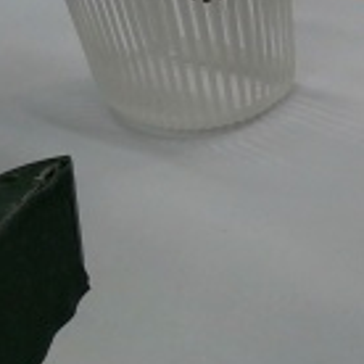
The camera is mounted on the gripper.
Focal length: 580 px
1. depth from camera for the basket located at (183, 43)
(Unit: mm) A rough figure will do.
285 mm
2. Give me the depth of pixel (251, 301). (Unit: mm) A rough figure will do.
223 mm
3. Calculate the distance from pixel (62, 143) to the basket located at (183, 43). (Unit: mm) A rough figure will do.
102 mm
4. What is the distance between the camera and pixel (297, 241) (mm)? A rough figure will do.
242 mm
5. How far is pixel (297, 241) from pixel (251, 301) (mm)? A rough figure will do.
36 mm
6. Which is farther away in this picture, pixel (136, 265) or pixel (62, 143)?
pixel (62, 143)
7. distance camera pixel (199, 339)
(Unit: mm) A rough figure will do.
215 mm
